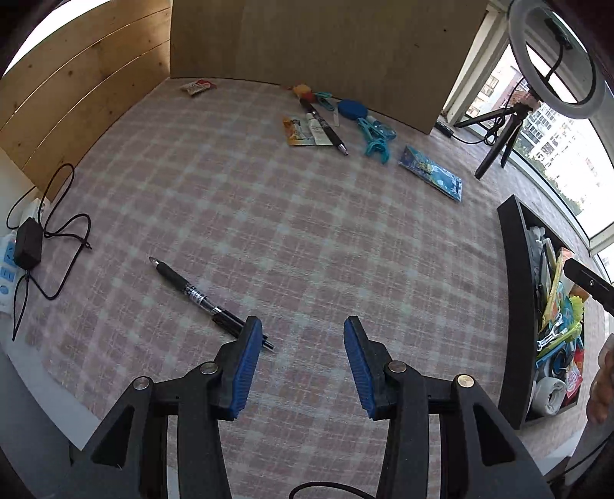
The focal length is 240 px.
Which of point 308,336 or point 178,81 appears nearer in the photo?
point 308,336

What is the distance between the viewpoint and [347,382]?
185mm

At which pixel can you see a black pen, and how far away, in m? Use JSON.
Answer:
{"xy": [200, 298], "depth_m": 0.186}

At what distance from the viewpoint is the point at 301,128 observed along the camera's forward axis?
289 millimetres

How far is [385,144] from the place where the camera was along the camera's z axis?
0.956ft

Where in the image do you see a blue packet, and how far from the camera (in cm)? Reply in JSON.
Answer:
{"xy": [432, 173], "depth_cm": 29.2}

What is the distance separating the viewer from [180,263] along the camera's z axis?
0.20 metres

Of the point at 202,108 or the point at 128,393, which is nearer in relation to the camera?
the point at 128,393

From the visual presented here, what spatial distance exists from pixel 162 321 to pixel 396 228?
0.26 m

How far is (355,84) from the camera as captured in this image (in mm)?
310

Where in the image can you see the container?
(516, 307)

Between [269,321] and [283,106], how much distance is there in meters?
0.32

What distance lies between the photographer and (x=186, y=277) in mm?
202

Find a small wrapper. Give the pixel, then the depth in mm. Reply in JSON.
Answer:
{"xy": [196, 86], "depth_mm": 315}

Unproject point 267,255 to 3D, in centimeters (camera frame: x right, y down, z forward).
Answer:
(-3.4, -0.5, 22.0)

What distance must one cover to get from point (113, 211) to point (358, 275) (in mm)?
296

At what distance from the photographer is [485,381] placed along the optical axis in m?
0.19

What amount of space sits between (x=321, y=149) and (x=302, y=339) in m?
0.23

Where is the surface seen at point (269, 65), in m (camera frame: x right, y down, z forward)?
(-0.060, -0.348, 0.311)

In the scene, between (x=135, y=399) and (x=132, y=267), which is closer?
(x=135, y=399)

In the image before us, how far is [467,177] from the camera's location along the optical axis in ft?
1.04
